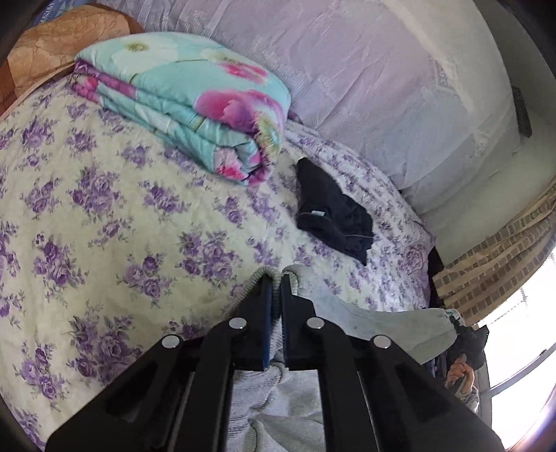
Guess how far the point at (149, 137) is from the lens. 26.5 cm
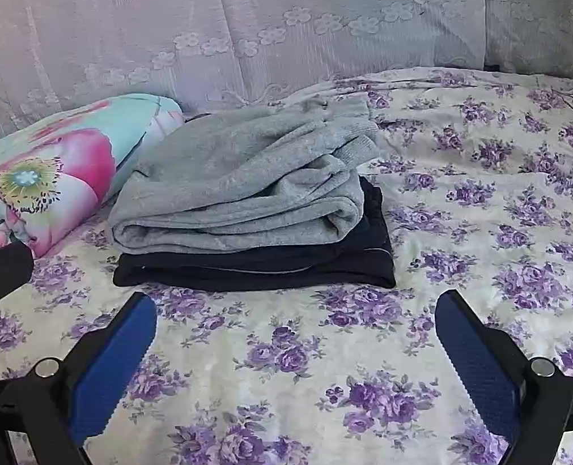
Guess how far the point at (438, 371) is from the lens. 20.0 cm
